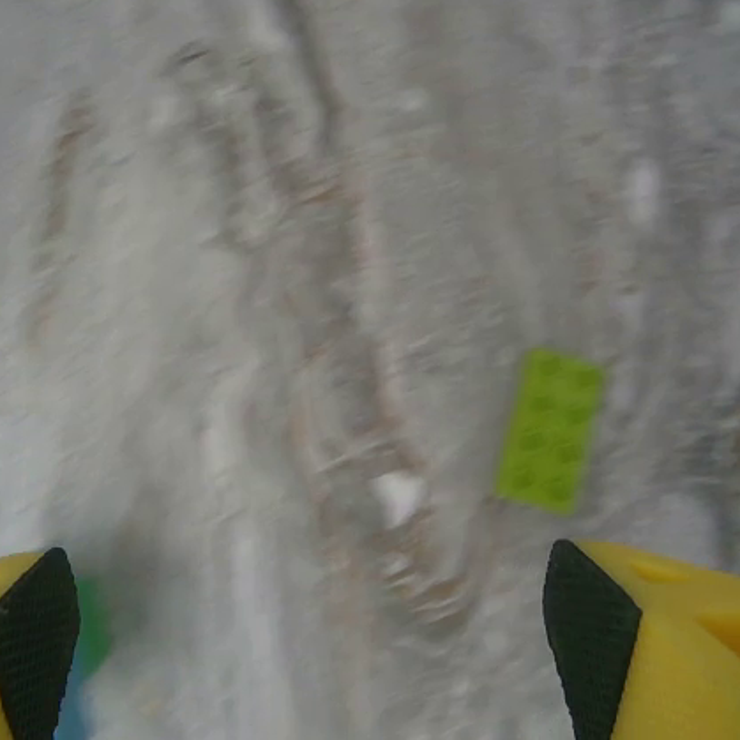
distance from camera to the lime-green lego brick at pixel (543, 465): 282 millimeters
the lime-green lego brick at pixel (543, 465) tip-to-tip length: 64 millimeters
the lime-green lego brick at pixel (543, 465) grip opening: 33 millimeters
